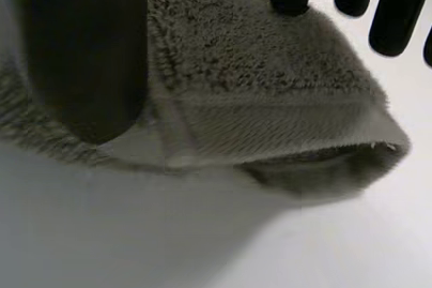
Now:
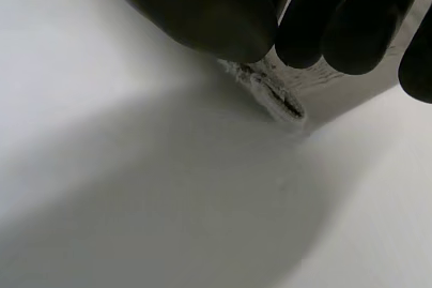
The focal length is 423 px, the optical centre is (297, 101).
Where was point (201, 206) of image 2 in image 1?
[281, 205]
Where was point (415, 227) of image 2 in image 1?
out of view
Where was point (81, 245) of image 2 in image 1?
[200, 247]
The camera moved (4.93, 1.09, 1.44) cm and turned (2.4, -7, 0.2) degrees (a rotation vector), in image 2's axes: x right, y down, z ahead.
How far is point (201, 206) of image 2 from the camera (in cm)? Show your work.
Match in image 1: (281, 205)
Lens distortion: small
With the camera's turn undone = (281, 205) rotated by (-2.4, 7, -0.2) degrees = (333, 224)
Shift in x = 333 - 201 = 132 px
Pixels from centre = 333 - 297 = 36 px
Depth = (focal length · move right - pixels from centre · move ahead) / shift = (423 · 4.93 - 36 · 1.44) / 132 = (2085.39 - 51.84) / 132 = 2033.55 / 132 = 15.4 cm
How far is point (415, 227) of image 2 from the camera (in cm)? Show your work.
Match in image 1: out of view, so can't triangulate
Depth ≈ 20.6 cm
